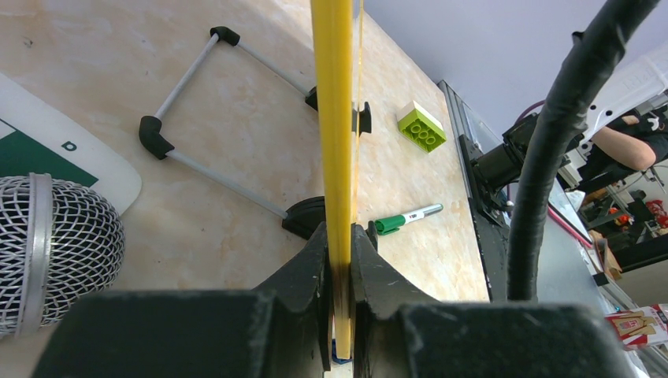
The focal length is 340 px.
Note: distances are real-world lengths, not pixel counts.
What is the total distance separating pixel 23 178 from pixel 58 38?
4.99 inches

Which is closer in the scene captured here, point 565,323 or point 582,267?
point 565,323

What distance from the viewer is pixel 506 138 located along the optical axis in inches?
20.76

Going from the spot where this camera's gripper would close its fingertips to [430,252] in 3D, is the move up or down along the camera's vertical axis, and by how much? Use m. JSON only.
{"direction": "down", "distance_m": 0.046}

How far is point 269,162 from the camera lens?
0.251 meters

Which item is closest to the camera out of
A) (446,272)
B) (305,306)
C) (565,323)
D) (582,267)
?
(565,323)

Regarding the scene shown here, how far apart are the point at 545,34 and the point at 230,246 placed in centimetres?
80.0

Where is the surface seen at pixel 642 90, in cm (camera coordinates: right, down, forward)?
(37.6, -12.3, 41.8)

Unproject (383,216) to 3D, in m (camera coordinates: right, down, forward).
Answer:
(0.041, 0.026, 0.322)

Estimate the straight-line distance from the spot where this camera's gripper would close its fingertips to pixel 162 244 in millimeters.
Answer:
90

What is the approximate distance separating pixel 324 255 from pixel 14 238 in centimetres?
8.5

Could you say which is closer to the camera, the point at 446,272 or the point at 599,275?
the point at 446,272

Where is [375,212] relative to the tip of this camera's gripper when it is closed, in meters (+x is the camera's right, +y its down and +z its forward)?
(0.033, 0.002, 0.167)

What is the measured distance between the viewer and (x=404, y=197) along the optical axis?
14.59 inches

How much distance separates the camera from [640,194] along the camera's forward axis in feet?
14.372

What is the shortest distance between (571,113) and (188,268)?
6.68 inches

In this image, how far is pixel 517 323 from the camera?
0.032 metres

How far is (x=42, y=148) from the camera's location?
151mm

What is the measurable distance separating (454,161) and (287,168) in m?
0.368

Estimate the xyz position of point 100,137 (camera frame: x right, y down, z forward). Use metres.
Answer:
(-0.123, -0.026, 0.173)

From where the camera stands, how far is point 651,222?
4332 mm

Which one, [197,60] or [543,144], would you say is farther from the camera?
[197,60]

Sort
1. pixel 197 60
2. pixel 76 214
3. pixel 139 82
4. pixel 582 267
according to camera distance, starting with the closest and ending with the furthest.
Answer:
1. pixel 76 214
2. pixel 139 82
3. pixel 197 60
4. pixel 582 267

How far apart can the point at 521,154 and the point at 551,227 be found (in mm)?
364

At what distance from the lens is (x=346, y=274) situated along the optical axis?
104 mm

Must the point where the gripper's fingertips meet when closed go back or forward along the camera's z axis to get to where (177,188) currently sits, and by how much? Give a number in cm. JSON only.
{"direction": "forward", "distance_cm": 4.0}

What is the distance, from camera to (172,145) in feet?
0.659
